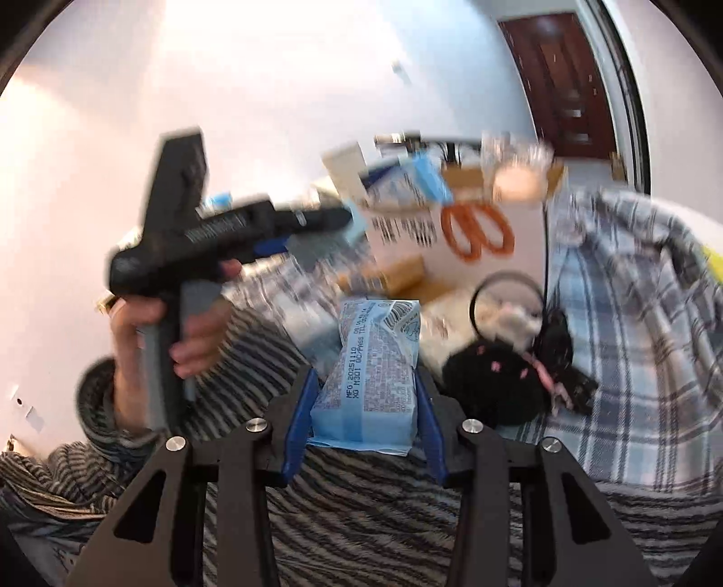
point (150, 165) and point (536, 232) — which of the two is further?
point (150, 165)

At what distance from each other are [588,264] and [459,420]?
0.851ft

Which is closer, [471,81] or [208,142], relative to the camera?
[208,142]

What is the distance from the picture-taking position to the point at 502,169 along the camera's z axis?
173 mm

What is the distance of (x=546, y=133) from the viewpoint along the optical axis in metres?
2.621

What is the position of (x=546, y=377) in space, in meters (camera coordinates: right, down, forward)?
(0.108, 0.044, 0.130)

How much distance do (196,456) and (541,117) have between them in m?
4.321

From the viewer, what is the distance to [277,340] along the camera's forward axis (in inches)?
8.90

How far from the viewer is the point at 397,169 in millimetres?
235

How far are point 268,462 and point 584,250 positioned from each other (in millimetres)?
341

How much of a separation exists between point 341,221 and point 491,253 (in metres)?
0.120

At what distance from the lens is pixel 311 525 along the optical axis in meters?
0.109

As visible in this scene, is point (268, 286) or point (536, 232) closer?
point (536, 232)

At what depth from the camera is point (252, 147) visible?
76.2 cm

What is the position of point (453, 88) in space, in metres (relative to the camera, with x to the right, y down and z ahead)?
(0.634, -1.446, 1.393)

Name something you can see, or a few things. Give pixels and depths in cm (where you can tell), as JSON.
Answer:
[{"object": "light blue plastic packet", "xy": [368, 375], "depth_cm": 10.2}, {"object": "hair band", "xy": [473, 302]}]

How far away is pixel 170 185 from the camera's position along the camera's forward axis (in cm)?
13.8

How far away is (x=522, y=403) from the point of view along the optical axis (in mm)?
118
